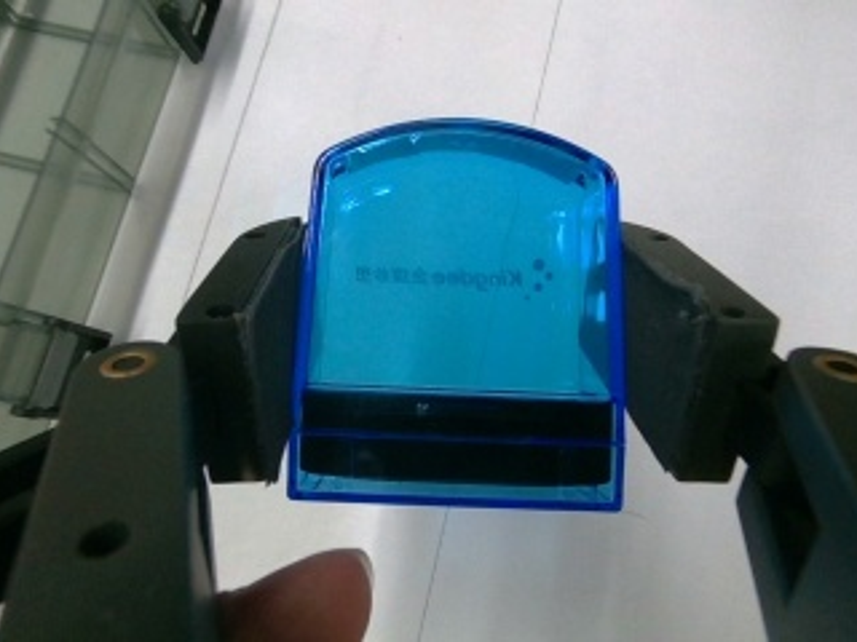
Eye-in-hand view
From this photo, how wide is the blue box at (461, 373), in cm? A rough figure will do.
5 centimetres
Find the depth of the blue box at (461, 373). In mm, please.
89 millimetres
